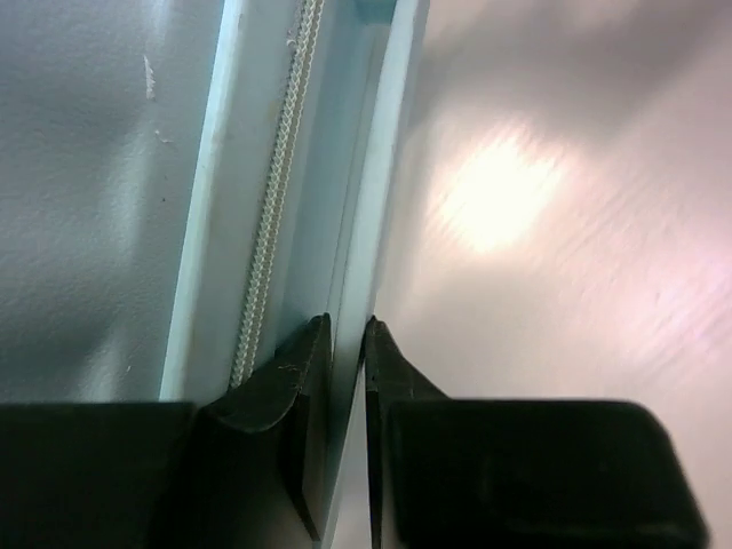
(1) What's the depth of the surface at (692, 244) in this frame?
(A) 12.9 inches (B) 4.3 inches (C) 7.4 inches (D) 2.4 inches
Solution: C
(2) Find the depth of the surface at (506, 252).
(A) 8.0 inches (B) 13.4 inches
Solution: A
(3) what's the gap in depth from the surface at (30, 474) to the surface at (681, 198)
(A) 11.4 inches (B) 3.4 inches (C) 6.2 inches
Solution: C
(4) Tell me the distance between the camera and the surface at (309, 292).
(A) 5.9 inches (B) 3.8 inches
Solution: A
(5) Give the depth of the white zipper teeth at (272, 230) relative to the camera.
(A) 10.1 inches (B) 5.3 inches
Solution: B
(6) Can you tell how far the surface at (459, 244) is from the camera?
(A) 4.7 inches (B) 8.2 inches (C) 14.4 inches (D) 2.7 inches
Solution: B
